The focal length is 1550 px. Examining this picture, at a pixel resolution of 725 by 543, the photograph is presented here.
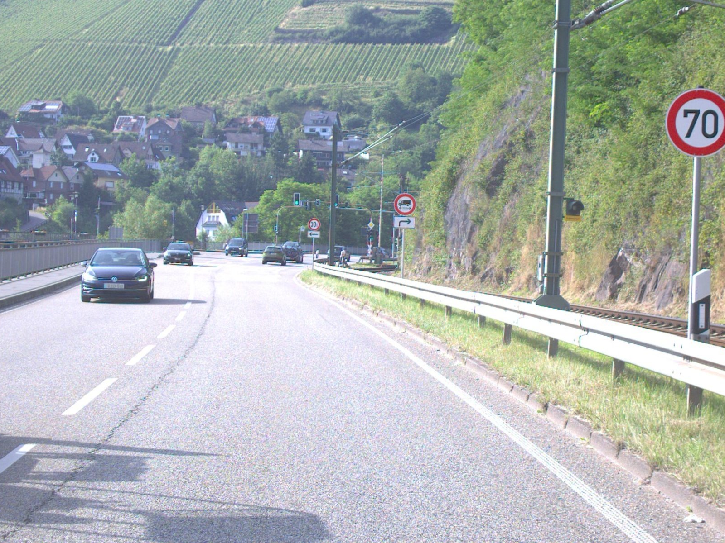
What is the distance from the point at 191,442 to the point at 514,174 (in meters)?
59.5

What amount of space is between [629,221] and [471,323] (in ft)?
88.2

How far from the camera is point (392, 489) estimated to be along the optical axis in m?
9.69

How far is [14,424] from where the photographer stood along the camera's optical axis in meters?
13.2

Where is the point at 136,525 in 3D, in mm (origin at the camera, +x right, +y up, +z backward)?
(-1237, -1380, -8489)

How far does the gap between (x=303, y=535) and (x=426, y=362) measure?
12212mm

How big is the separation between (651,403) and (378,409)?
125 inches

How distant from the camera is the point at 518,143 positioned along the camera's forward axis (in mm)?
70440

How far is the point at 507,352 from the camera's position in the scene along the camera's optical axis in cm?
1900

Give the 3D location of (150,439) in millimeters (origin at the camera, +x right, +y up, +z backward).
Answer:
(-1672, -1313, -12230)

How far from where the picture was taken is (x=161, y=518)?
8649mm

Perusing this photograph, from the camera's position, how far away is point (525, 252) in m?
65.8

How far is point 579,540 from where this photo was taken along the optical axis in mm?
8002

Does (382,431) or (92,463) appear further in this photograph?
(382,431)

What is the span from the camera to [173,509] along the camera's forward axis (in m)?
8.90

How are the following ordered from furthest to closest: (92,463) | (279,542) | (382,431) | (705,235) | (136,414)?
1. (705,235)
2. (136,414)
3. (382,431)
4. (92,463)
5. (279,542)

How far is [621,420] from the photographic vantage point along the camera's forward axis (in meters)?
11.7

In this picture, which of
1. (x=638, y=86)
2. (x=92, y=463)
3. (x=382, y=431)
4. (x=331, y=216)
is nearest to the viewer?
(x=92, y=463)

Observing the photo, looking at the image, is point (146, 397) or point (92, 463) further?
point (146, 397)

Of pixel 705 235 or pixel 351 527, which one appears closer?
pixel 351 527

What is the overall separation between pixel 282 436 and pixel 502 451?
1873 millimetres

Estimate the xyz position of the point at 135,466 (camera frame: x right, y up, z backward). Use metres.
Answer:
(-1.56, -1.33, -10.65)

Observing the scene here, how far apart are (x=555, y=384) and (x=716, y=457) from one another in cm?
504
